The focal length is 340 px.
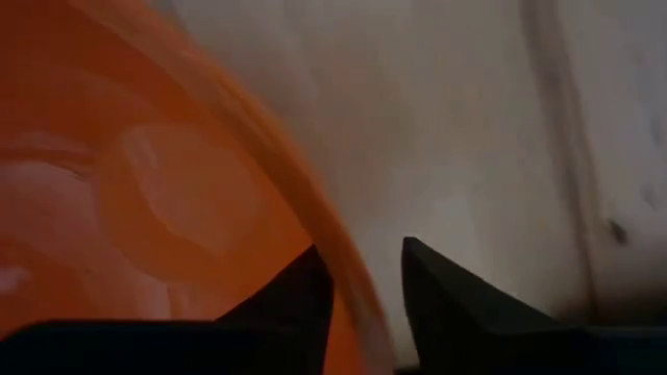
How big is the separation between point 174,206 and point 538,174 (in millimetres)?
176

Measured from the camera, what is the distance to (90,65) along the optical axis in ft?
0.496

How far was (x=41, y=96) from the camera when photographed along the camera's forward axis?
0.151 meters

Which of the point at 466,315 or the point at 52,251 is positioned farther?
the point at 52,251

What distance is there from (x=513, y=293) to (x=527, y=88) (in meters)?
0.105

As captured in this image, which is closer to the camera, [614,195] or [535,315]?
[535,315]

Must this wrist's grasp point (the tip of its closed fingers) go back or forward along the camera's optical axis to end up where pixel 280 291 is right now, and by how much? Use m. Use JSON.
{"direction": "back", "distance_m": 0.041}

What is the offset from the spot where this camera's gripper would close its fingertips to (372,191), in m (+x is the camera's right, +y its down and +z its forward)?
(0.007, -0.017, 0.056)

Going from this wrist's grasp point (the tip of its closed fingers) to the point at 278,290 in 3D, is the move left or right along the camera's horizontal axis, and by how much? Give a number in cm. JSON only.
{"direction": "left", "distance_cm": 2.2}

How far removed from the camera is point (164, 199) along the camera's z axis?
175 mm

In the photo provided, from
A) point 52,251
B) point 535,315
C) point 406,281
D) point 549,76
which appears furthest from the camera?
point 52,251

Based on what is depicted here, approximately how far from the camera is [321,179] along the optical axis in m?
0.166

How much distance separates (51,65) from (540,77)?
8.28 inches

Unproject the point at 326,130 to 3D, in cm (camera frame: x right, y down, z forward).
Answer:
(-0.4, -2.7, 15.6)

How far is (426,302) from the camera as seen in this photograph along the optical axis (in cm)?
8.1

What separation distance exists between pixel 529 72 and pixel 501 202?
58 mm

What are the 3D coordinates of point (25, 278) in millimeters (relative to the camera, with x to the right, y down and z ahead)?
(-160, 46, 174)

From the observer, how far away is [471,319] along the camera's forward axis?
6.1 cm

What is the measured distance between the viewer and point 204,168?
0.555 ft

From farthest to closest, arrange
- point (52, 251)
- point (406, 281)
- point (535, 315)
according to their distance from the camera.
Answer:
point (52, 251) → point (406, 281) → point (535, 315)

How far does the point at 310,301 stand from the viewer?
65 millimetres

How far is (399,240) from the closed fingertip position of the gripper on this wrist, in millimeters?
69

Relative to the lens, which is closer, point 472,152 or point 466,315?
point 466,315

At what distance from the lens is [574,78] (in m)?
0.134

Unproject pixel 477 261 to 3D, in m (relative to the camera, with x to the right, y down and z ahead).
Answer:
(0.073, 0.037, 0.173)

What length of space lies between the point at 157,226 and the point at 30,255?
0.065 metres

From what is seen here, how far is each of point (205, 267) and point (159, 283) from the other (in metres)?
0.028
